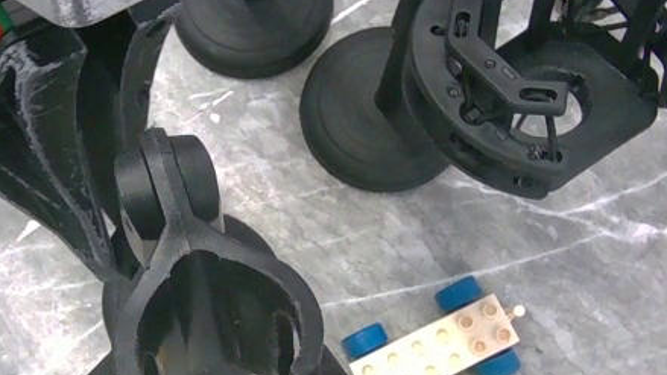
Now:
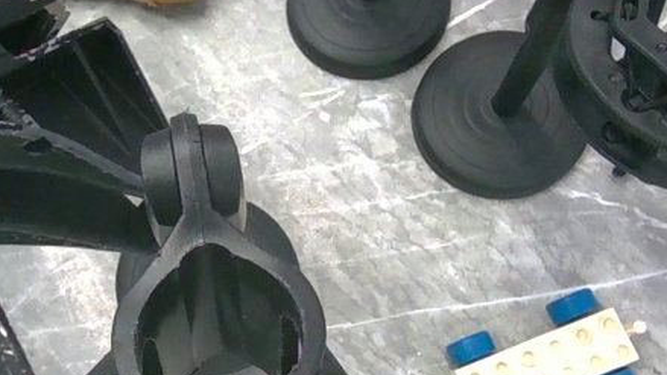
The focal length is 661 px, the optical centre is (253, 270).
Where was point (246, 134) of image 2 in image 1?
hidden
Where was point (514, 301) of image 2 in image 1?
[405, 291]
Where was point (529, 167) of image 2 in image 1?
[413, 160]
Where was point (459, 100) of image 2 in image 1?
[344, 97]
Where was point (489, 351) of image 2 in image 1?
[382, 342]
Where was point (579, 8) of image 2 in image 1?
[420, 22]
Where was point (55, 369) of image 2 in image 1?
out of view
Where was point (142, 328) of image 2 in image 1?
on the gripper
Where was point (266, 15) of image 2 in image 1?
hidden
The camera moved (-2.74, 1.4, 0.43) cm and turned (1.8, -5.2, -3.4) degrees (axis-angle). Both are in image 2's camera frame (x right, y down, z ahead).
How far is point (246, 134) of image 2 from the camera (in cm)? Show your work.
Match in image 1: hidden, so can't triangulate
Depth ≈ 44.8 cm
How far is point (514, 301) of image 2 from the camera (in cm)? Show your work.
Match in image 1: (405, 291)
Lens distortion: small
Without the rotation = (405, 291) rotated by (-1.8, 5.2, 3.4) degrees = (468, 324)
Shift in x = 468 - 514 = -46 px
Pixels from centre = 468 - 253 = 215 px
Depth = (focal length * move right - pixels from centre * move ahead) / shift = (661 * (-2.74) - 215 * 0.43) / (-46) = (-1811.14 - 92.45) / (-46) = -1903.59 / (-46) = 41.4 cm
